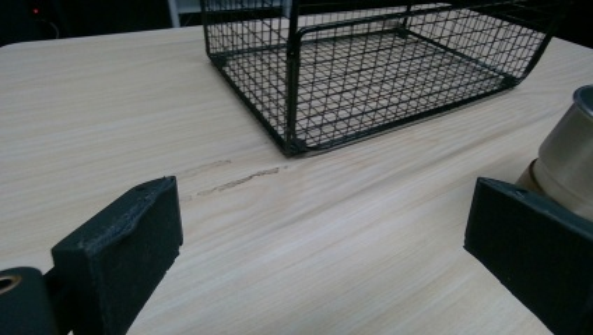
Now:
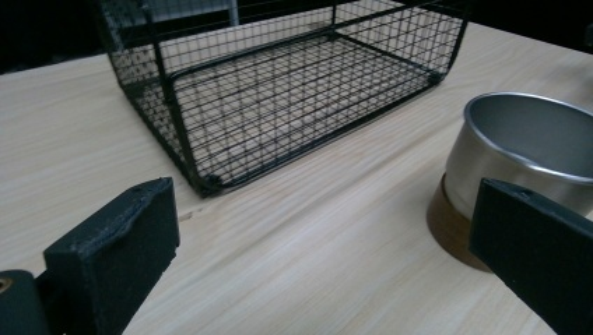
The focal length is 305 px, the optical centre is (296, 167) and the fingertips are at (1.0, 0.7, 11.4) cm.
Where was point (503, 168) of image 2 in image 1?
out of view
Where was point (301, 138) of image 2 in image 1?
[380, 118]
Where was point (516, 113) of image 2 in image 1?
out of view
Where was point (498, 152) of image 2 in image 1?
out of view
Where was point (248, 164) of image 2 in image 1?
[331, 133]
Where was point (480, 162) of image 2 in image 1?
[588, 145]
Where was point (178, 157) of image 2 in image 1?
[266, 118]
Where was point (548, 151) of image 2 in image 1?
out of view
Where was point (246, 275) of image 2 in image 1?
[331, 228]
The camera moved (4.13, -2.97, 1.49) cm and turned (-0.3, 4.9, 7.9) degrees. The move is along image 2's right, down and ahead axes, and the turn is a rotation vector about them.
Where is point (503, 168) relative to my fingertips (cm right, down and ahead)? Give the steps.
In image 1: out of view, so can't triangulate
Depth ~ 13.9 cm
Right of the camera ~ 9.6 cm
Down from the camera ~ 0.0 cm
From the fingertips = (right, down, depth) - fingertips = (9.6, 0.0, 13.9) - (1.0, 0.7, 11.4) = (8.6, -0.7, 2.5) cm
Would the fingertips close on that exact spot? no
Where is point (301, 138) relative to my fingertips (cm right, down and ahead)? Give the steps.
In image 1: (380, 118)
Lens distortion: small
Without the rotation = (380, 118) rotated by (0.3, -4.9, -7.9) degrees = (345, 108)
Shift in x = 345 - 301 = 44 px
Pixels from centre = 345 - 296 = 49 px
Depth = (focal length * move right - pixels from centre * move ahead) / shift = (305 * 4.13 - 49 * 1.49) / 44 = (1259.65 - 73.01) / 44 = 1186.64 / 44 = 27.0 cm
Right of the camera = (x - centre x) * depth / focal length = (301 - 296) * 27.0 / 305 = 0.4 cm
Down from the camera = (y - centre y) * depth / focal length = (138 - 167) * 27.0 / 305 = -2.6 cm
From the fingertips = (right, down, depth) - fingertips = (0.4, -2.6, 27.0) - (1.0, 0.7, 11.4) = (-0.6, -3.3, 15.6) cm
Would the fingertips close on that exact spot? no
